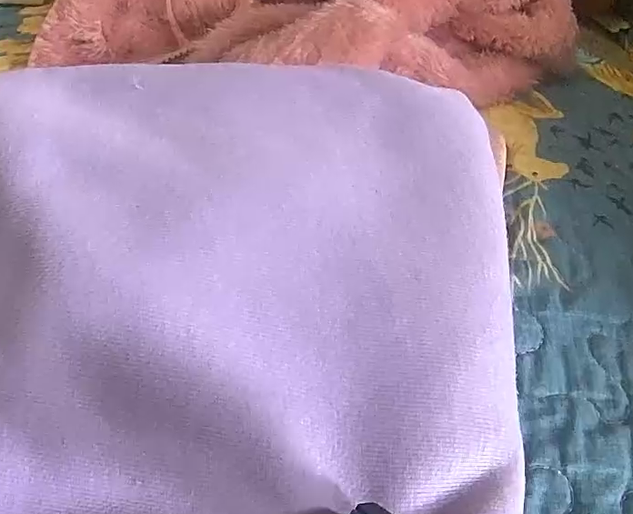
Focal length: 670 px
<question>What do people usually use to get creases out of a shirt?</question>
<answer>An iron</answer>
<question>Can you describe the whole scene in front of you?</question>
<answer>A pale purple fabric item with rounded corners fills most of the view, with a small dark object touching it at the bottom. Behind it is a bunched-up, fluffy pink material. Everything rests on a teal quilted surface decorated with yellow shapes and small dark figures.</answer>
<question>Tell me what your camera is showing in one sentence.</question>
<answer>A smooth lilac piece of fabric, possibly folded, lies on a patterned teal quilted cover, with fluffy pink material behind it.</answer>
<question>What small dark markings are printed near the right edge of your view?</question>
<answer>Small dark shapes that look like flying birds are printed there.</answer>
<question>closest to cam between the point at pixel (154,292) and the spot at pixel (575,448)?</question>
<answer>I'd say the point at pixel (154,292).</answer>
